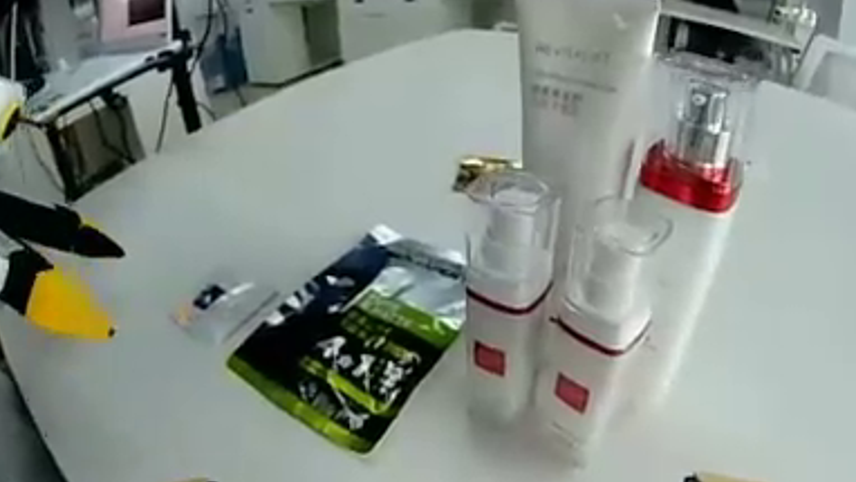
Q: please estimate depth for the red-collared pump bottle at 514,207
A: 0.154 m
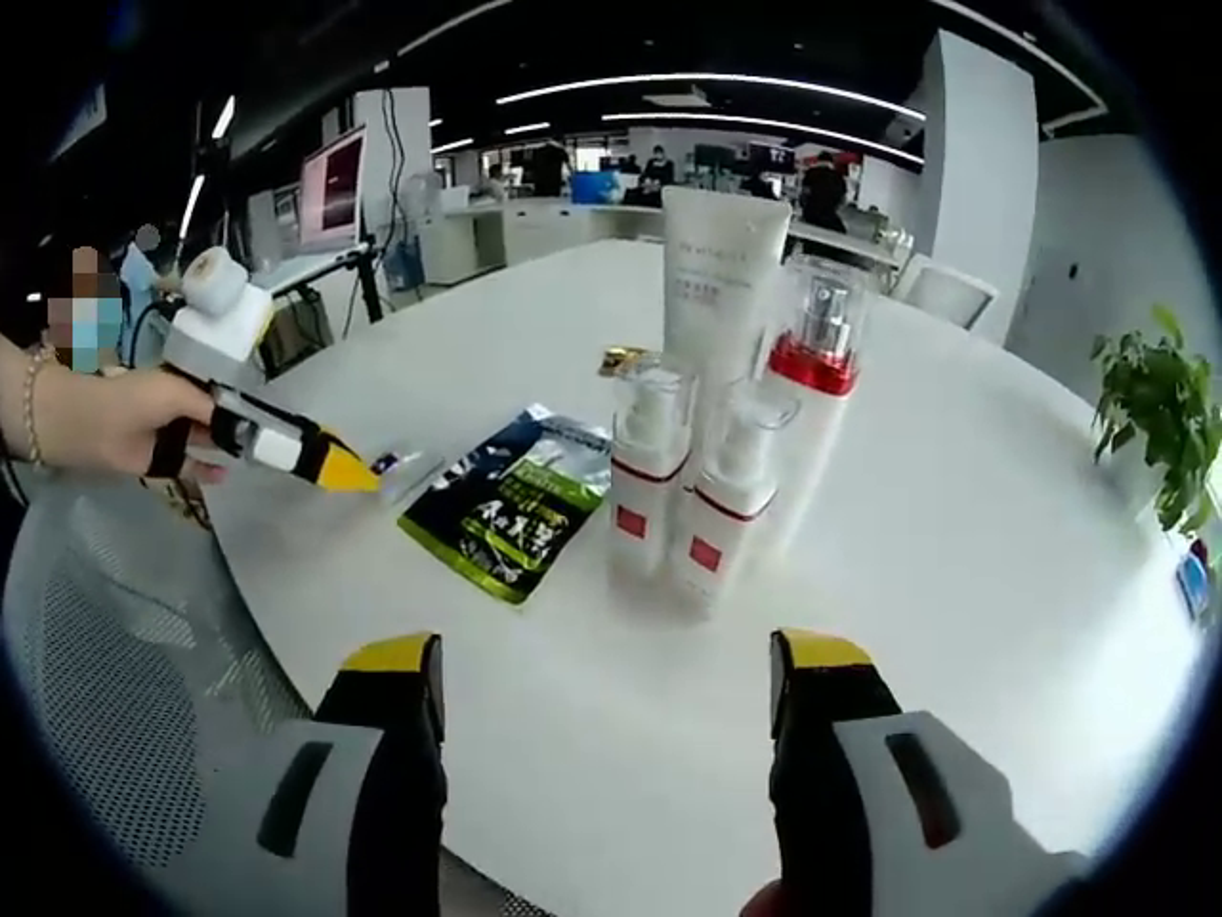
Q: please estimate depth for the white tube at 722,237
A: 0.147 m
